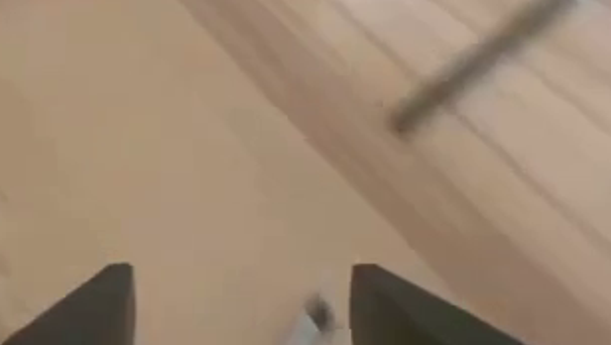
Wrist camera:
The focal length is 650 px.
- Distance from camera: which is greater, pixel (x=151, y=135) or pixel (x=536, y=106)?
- Of pixel (x=151, y=135) and pixel (x=536, y=106), the camera is farther from pixel (x=536, y=106).
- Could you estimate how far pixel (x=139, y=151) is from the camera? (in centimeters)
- The scene depth at pixel (x=139, y=151) is 19.5 centimeters.
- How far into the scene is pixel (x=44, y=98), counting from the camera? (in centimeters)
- Pixel (x=44, y=98) appears at a camera distance of 19.9 centimeters.
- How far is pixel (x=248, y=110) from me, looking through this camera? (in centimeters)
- The distance from the camera to pixel (x=248, y=110) comes out to 21.3 centimeters.
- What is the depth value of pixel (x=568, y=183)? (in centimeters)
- Pixel (x=568, y=183) has a depth from the camera of 22.0 centimeters.
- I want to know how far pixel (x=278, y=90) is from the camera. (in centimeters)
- In camera coordinates, pixel (x=278, y=90) has a depth of 22.0 centimeters.
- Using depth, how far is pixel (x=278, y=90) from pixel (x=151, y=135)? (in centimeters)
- The real-world distance between pixel (x=278, y=90) and pixel (x=151, y=135) is approximately 4.7 centimeters.
